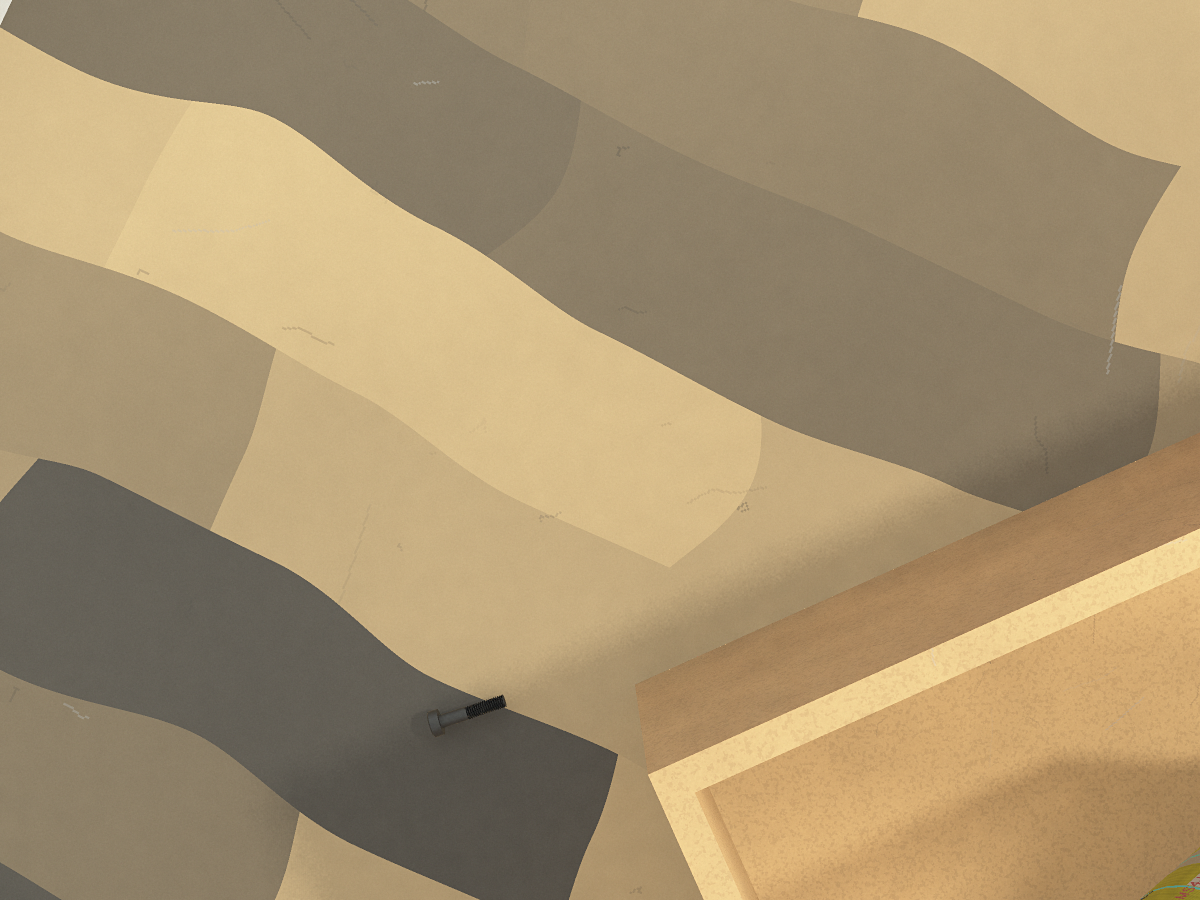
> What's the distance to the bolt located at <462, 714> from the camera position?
43.5 cm
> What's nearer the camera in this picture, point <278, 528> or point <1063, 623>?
Point <1063, 623>
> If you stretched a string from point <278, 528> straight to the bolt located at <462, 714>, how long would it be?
7.5 cm
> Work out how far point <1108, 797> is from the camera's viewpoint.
43.7 cm
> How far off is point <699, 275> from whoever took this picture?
44.0 cm
